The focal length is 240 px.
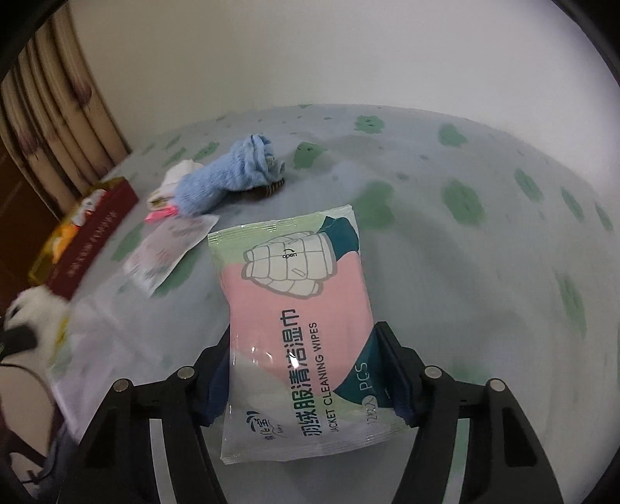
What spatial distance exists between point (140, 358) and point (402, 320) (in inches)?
7.84

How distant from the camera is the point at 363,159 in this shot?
25.1 cm

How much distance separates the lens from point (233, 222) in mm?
220

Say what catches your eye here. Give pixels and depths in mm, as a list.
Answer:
- wipes pack [297,318]: 100 mm
- bench [465,271]: 147 mm

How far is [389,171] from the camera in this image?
23.1 cm

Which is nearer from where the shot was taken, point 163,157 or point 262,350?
point 262,350

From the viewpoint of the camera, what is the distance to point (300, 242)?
125 millimetres

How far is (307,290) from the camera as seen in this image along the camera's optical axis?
0.351ft

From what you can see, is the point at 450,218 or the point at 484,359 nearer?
the point at 484,359

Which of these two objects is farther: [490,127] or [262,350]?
[490,127]

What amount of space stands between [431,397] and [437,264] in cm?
11.4

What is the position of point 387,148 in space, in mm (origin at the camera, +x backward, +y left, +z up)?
(-260, -97, 141)

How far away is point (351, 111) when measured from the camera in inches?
13.55

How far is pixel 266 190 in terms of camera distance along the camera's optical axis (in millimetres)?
235

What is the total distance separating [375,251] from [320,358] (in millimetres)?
105

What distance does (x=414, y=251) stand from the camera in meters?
0.165

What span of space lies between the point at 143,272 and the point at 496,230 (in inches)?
13.21

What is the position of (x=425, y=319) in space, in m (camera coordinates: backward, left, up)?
(-0.134, -0.073, -0.035)
